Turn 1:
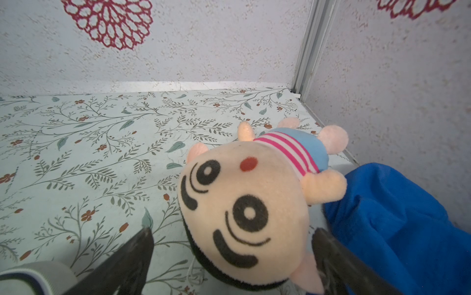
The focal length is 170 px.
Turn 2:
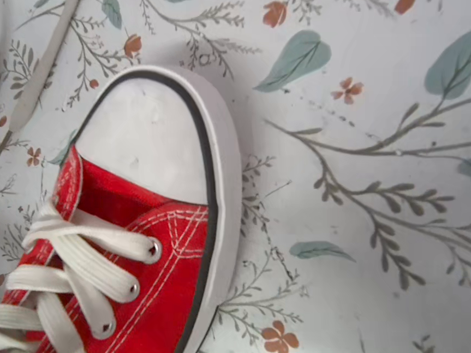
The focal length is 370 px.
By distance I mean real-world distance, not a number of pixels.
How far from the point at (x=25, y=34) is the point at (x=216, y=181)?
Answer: 18.1cm
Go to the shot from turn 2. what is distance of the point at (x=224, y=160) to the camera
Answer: 14.8cm
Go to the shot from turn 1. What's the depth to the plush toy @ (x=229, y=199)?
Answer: 11.2cm
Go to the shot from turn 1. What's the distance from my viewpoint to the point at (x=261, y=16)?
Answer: 39.9cm
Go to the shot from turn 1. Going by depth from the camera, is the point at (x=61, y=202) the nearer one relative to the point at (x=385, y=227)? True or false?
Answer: false
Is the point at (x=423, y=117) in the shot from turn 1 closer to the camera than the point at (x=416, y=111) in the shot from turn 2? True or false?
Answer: false
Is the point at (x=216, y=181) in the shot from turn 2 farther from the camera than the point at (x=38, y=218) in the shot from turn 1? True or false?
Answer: false
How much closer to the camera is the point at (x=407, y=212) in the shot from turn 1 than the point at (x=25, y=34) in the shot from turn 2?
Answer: 6.9cm
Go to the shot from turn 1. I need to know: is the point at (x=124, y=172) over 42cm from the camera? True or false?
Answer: false
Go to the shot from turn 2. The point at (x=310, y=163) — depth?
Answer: 16.7cm
